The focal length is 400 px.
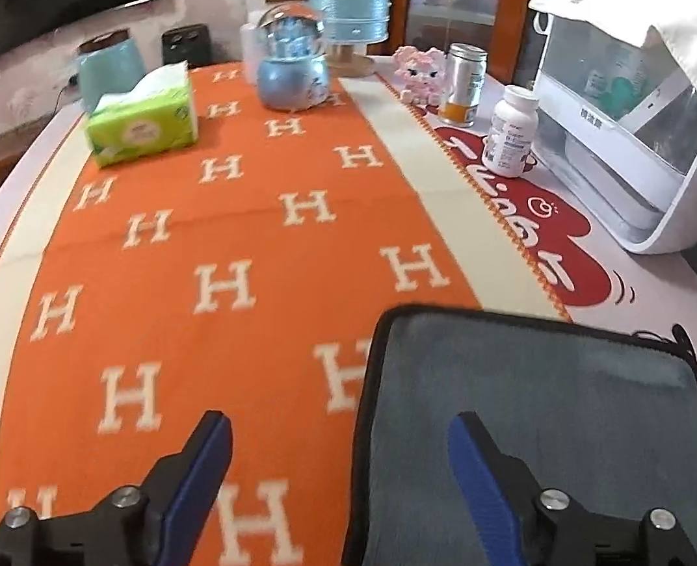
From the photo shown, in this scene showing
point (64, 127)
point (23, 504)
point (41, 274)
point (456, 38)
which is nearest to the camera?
point (23, 504)

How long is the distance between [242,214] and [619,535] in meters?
0.35

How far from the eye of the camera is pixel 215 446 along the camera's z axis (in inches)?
3.78

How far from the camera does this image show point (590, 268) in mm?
337

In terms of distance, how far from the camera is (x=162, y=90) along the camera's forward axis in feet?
1.36

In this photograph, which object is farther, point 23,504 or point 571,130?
point 571,130

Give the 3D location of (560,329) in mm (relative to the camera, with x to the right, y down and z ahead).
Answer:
(161, 33, 273)

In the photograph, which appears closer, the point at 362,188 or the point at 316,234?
the point at 316,234

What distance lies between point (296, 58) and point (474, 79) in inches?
9.26

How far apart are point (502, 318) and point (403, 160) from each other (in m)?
0.23

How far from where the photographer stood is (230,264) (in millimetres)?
310

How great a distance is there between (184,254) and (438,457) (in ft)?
0.82

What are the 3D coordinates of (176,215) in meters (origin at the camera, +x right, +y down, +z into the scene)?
(-0.162, -0.066, 0.352)

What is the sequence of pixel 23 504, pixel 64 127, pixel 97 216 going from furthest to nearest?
pixel 64 127 > pixel 97 216 > pixel 23 504

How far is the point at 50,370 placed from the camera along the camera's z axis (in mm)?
232

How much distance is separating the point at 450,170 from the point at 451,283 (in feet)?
0.57

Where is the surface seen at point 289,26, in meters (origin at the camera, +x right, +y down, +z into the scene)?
(-0.074, -0.342, 0.447)

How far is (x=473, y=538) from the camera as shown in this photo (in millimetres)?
171

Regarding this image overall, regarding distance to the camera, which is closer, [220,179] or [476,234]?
[476,234]

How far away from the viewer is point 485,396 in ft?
0.76

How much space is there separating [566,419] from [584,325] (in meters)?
0.10

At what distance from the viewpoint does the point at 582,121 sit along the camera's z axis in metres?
0.35

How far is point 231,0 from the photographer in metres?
1.50
